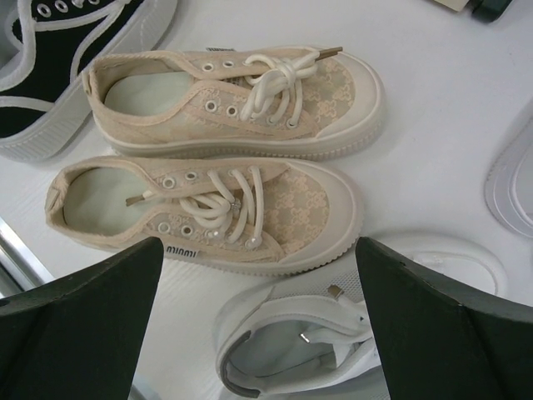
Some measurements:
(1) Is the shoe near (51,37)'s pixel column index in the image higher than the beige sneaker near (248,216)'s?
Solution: no
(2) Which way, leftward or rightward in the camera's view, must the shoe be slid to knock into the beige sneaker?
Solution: rightward
